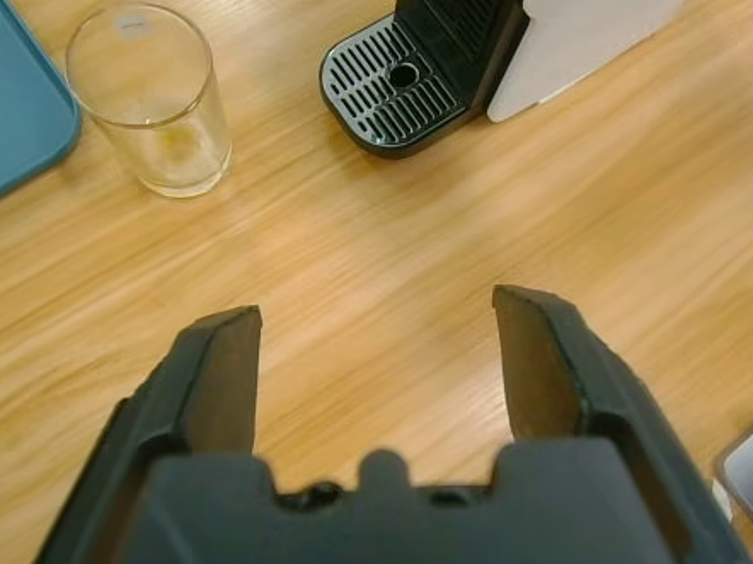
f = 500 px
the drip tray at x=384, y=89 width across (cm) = 7.3
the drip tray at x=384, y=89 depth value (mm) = 330
